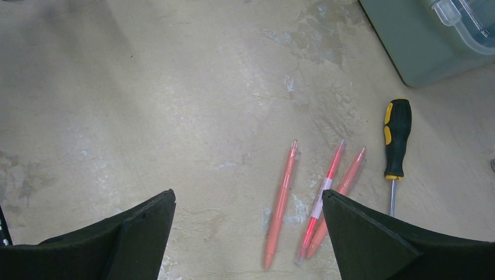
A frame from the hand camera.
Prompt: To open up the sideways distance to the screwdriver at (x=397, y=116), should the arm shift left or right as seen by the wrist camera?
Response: left

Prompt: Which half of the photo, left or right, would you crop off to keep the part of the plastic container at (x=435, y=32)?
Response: left

